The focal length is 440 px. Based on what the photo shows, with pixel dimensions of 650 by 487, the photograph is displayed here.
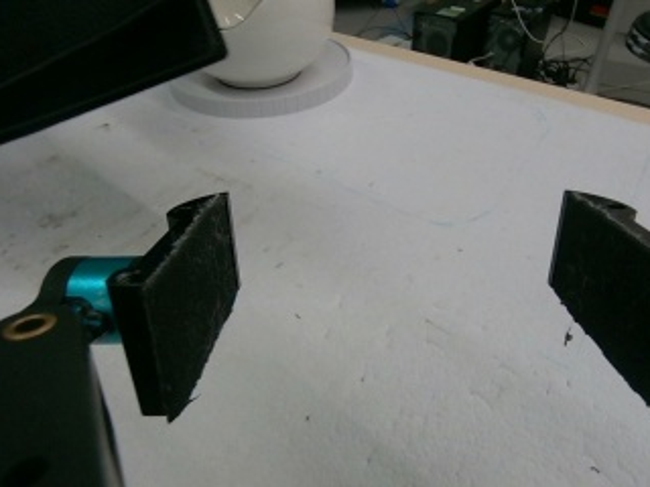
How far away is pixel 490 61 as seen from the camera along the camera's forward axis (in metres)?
1.599

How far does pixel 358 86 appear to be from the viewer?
0.396m

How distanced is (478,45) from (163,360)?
177.0 cm

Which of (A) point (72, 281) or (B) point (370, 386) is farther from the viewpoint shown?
(B) point (370, 386)

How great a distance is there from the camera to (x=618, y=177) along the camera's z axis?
275mm

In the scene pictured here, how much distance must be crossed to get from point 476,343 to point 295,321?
3.31 inches

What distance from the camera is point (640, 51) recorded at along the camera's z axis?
0.826 m

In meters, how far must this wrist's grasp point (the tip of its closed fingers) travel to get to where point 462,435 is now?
0.094

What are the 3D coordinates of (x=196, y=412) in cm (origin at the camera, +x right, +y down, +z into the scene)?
(-5.2, 6.9, 18.3)

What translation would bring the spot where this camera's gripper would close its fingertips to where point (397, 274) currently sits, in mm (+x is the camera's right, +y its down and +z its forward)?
(20, 10, 117)

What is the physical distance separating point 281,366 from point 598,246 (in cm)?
14.0

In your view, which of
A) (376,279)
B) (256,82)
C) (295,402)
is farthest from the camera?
(256,82)

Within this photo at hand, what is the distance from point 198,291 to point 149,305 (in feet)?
0.061

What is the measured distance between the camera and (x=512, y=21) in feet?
4.880

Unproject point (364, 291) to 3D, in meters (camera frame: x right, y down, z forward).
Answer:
(0.020, 0.024, 0.222)

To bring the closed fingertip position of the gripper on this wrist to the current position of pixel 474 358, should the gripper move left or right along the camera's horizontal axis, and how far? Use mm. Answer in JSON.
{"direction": "right", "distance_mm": 48}

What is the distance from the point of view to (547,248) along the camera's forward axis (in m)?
0.234

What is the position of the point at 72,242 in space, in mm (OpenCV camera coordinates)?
(-144, -1, 264)

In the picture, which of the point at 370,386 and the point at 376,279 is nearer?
the point at 370,386

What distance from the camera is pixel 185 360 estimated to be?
0.086m

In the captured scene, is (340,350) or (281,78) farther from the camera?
(281,78)

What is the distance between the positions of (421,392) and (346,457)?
4.0cm

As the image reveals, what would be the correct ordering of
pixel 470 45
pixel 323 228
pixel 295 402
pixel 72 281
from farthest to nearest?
pixel 470 45, pixel 323 228, pixel 295 402, pixel 72 281

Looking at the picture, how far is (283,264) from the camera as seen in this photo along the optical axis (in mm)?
239

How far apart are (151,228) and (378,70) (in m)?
0.268

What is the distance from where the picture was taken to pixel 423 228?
253 mm

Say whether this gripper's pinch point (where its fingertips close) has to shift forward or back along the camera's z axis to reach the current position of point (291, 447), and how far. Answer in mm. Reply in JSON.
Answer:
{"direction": "forward", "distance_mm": 57}
